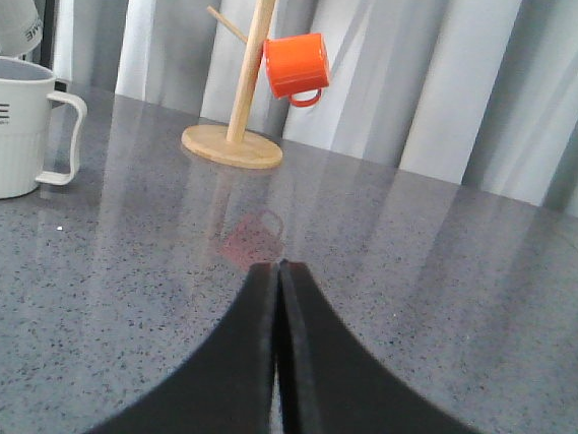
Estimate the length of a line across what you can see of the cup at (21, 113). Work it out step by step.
Physical size ≈ 11.2 cm
Endpoints: (21, 61), (21, 194)
Apparent size = 194 − 61 = 133 px
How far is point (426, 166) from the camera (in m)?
0.754
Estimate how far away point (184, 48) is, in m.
0.776
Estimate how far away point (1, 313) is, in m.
0.279
